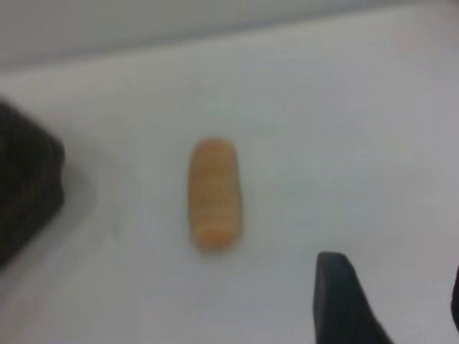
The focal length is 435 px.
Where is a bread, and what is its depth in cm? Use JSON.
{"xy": [214, 192], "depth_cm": 50.1}
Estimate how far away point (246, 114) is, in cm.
61.4
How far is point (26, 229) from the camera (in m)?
0.534
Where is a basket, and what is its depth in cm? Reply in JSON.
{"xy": [25, 186], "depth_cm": 51.2}
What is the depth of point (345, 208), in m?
0.503
